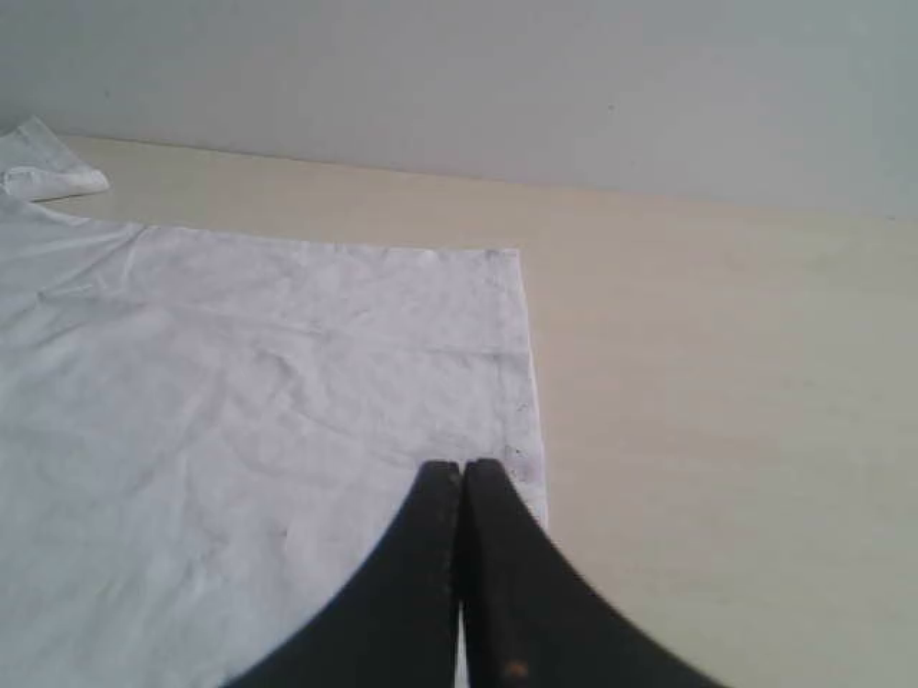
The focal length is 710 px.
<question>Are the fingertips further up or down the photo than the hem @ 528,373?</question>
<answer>Down.</answer>
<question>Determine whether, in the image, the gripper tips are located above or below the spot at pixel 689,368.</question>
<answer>Below.</answer>
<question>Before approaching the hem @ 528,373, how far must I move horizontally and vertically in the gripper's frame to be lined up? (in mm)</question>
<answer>Right 48 millimeters; down 112 millimeters.</answer>
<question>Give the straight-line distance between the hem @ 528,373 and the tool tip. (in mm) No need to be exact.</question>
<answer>318 millimeters.</answer>
